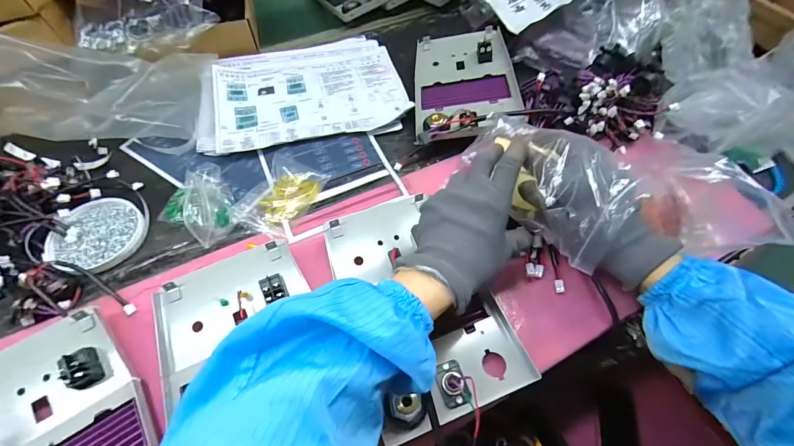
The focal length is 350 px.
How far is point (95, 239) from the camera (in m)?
0.40
